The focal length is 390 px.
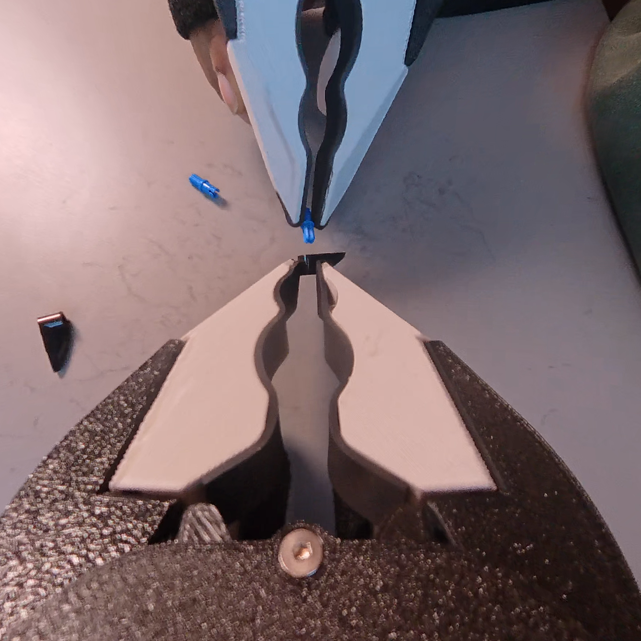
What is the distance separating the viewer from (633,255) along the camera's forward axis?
198mm

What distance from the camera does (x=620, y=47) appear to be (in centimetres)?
21.5

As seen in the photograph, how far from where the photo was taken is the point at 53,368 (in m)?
0.144

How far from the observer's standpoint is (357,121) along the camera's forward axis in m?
0.138

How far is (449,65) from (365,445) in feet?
0.788

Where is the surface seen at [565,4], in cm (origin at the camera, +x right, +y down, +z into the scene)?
(16.3, -21.1, 25.6)

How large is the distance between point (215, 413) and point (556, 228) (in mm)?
198

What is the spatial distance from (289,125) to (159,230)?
0.078 metres

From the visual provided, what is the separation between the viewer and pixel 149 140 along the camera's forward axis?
183mm

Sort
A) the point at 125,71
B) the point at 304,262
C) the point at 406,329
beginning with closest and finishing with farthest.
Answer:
1. the point at 406,329
2. the point at 304,262
3. the point at 125,71

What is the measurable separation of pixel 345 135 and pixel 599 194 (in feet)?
0.518

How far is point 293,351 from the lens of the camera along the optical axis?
0.162 m

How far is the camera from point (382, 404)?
0.264ft

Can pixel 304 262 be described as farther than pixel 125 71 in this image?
No

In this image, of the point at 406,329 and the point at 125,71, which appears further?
the point at 125,71

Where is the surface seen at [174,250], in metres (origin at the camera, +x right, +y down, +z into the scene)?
(-0.065, -0.031, 0.168)

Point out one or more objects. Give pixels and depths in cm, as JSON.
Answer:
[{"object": "loose blue pin", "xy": [204, 186], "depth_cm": 17.4}, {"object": "grey table", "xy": [1, 98], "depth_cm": 17.8}]

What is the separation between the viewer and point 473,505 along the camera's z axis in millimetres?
64
